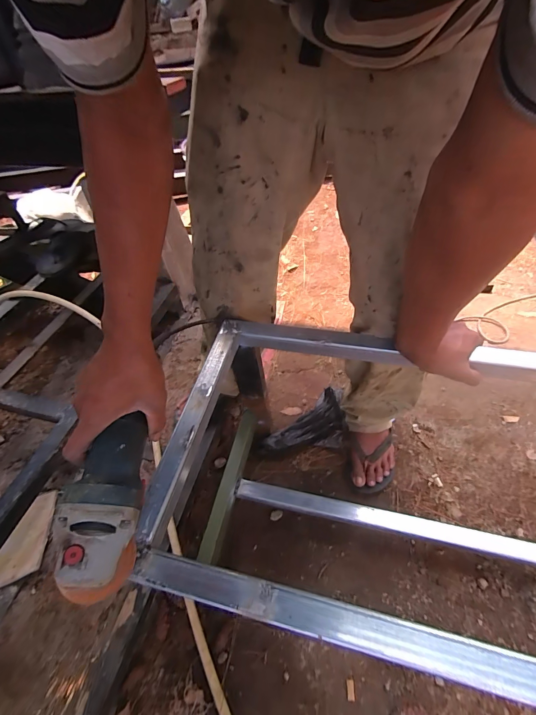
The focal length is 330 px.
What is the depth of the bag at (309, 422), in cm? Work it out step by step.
Edge pixels: (268, 451), (341, 391)
Real span ≈ 25.0 cm
Span in the image = √((341 − 268)² + (451 − 391)²) = 94 px
Distance from the camera = focal length × real span / span in the image = 330 × 25.0 / 94 = 87.8 cm
